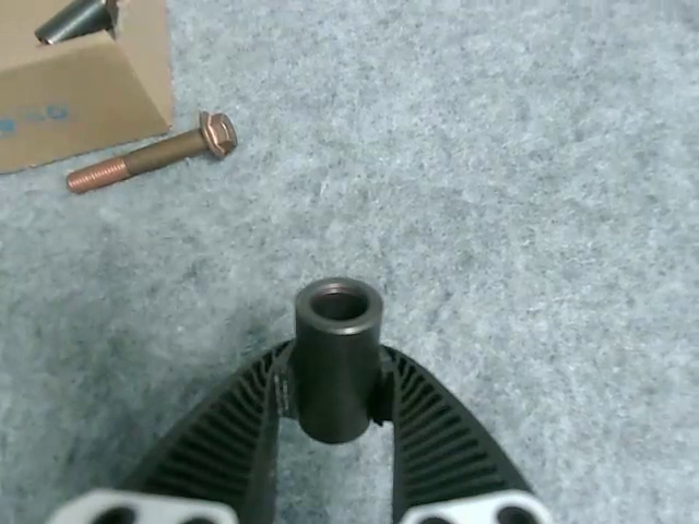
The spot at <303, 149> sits 0.214 m from the camera.
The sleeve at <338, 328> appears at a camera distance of 0.104 m.
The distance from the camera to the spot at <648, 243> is 0.175 m.
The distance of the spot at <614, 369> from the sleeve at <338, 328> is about 0.103 m.
